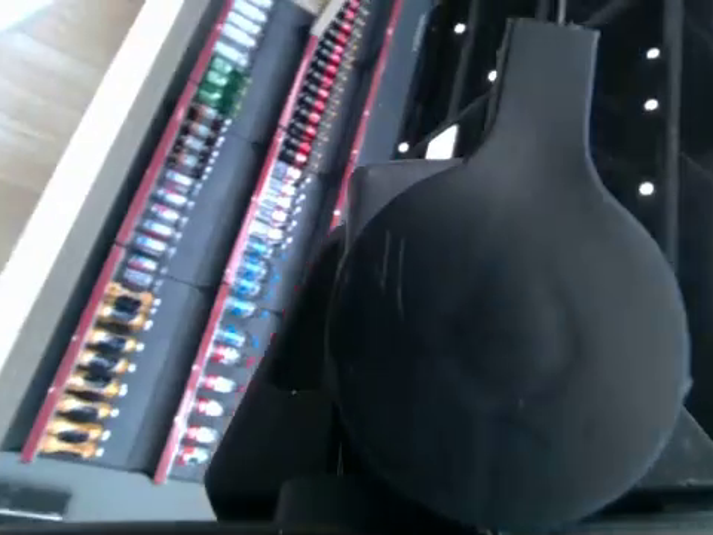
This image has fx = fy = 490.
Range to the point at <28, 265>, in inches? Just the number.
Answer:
14.4
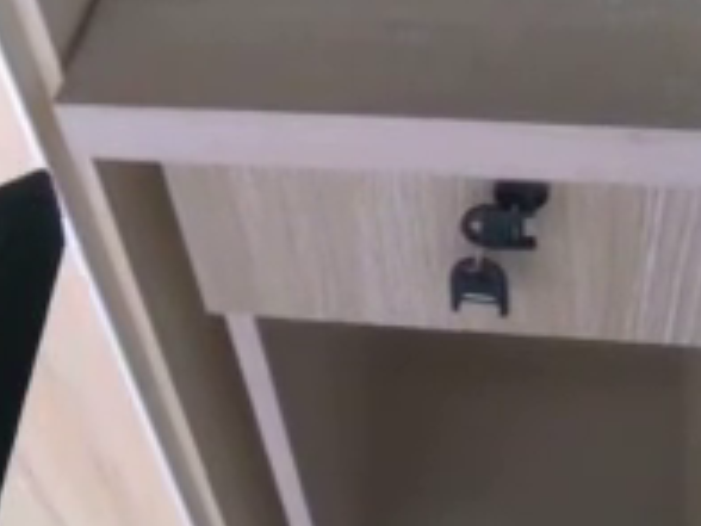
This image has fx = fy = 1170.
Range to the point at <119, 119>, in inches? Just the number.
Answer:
17.5
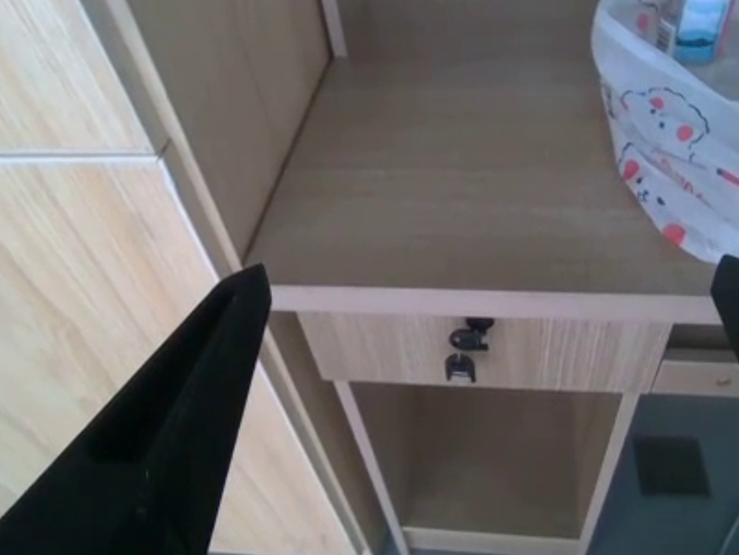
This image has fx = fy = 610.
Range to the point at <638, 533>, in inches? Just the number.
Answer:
36.7
